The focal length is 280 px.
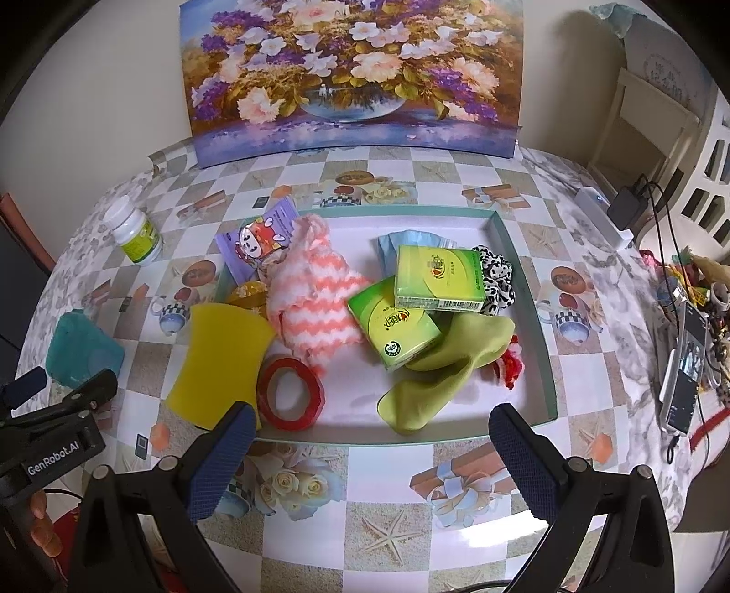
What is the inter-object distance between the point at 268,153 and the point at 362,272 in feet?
1.100

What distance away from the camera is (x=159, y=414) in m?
0.214

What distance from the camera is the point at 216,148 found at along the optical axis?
1.295 ft

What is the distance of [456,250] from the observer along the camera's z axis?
0.202 m

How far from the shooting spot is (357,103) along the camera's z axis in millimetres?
349

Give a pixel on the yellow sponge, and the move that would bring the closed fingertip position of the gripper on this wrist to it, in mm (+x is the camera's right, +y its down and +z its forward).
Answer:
[219, 365], offset (-112, -4, 54)

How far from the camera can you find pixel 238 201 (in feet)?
1.157

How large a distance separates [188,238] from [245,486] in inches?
13.00

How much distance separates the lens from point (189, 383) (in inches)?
6.67

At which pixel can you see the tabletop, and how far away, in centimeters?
(388, 538), 16.7 centimeters

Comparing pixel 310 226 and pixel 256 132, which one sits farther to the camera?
pixel 256 132

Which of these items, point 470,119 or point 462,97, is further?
point 470,119

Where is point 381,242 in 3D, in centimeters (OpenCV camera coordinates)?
(1.1, -8.0, 27.6)

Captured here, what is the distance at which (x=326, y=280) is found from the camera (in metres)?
0.215

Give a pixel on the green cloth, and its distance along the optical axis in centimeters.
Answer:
[435, 395], 17.6 centimeters

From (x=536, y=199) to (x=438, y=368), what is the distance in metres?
0.327

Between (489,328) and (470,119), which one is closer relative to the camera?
(489,328)

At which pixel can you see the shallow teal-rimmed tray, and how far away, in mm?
(521, 283), 242 mm

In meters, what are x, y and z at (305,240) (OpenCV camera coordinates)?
(-0.049, -0.062, 0.203)

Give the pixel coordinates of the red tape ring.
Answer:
(290, 392)

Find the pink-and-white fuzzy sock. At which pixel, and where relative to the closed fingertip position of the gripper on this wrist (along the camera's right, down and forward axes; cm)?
(310, 301), offset (-4.5, -5.1, 7.6)

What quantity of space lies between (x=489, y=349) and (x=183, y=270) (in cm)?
35.2

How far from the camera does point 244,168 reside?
400 mm
